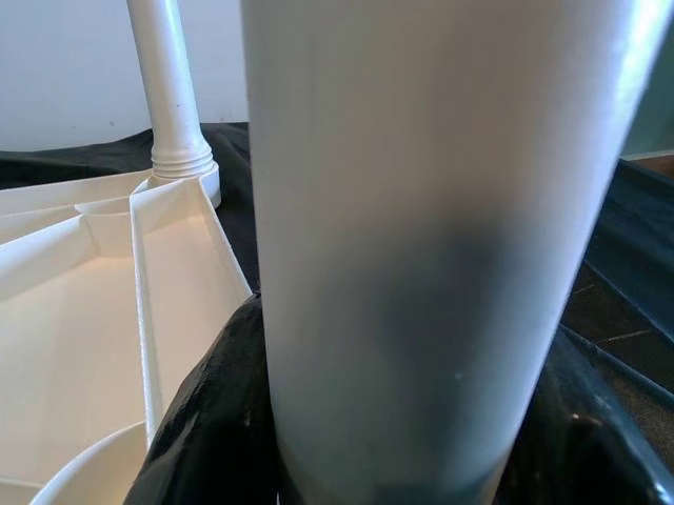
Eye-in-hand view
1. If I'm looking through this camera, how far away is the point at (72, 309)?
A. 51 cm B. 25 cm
B
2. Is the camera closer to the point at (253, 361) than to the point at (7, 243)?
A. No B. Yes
B
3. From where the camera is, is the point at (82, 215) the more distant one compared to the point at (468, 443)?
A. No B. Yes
B
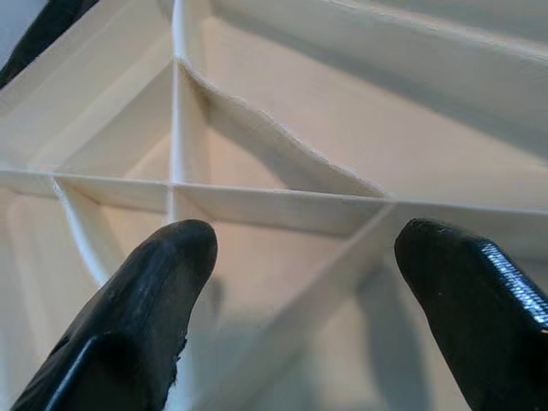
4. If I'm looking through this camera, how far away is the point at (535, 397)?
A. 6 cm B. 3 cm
A
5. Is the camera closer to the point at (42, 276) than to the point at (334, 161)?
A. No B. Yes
A
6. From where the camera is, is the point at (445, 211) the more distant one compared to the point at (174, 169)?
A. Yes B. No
B
